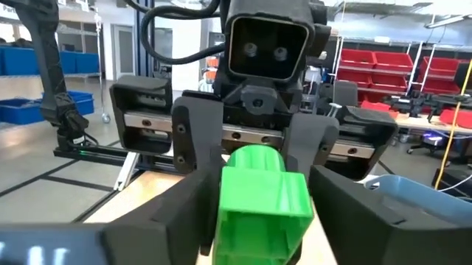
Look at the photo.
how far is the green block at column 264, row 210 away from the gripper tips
29 millimetres

